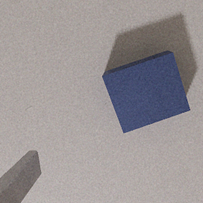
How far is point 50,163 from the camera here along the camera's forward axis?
0.219m

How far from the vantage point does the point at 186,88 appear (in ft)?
0.630

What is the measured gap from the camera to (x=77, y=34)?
0.189 meters

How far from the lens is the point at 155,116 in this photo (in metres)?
0.177

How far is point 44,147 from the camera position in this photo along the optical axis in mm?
216

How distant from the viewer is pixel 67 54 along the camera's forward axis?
0.194 m

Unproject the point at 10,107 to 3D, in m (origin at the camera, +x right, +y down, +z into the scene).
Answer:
(-0.067, 0.004, 0.209)

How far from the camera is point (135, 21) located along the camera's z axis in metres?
0.182

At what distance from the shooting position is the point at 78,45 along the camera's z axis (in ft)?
0.627

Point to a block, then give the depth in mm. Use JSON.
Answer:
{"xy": [146, 91], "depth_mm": 173}
